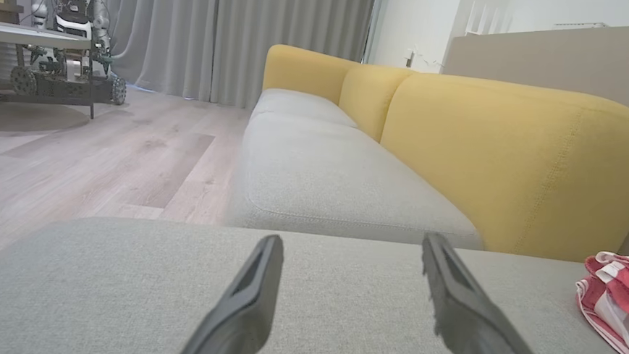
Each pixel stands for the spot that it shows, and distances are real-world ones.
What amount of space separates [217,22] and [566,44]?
3223 millimetres

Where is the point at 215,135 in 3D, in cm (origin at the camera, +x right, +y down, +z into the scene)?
(-66.1, -27.1, 250.0)

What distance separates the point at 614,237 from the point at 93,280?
39.04 inches

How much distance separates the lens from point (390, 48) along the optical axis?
291.8cm

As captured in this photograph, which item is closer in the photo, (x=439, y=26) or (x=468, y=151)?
(x=468, y=151)

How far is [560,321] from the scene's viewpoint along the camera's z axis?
386 mm

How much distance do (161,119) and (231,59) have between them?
1.305 metres

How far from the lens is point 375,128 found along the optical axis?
1888 millimetres

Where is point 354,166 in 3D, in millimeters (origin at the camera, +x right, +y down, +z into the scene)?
(107, -26, 951)

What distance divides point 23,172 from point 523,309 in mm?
1705

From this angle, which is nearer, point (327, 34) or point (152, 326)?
point (152, 326)

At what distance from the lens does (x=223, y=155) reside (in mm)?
2110

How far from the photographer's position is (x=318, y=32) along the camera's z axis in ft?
12.246

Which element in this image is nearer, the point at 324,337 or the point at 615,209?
the point at 324,337

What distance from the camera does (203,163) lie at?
1.908 metres

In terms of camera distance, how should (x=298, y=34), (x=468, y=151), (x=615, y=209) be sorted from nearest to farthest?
(x=615, y=209) → (x=468, y=151) → (x=298, y=34)

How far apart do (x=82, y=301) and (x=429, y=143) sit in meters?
1.123

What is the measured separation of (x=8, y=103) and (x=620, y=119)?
293.7 centimetres

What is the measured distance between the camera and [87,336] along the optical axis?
0.928ft

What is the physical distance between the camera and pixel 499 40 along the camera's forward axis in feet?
4.816

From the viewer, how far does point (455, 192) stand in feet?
3.284

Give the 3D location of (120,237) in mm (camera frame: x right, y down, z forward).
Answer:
(-237, 74, 449)

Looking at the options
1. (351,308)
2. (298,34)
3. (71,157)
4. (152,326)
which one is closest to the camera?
(152,326)
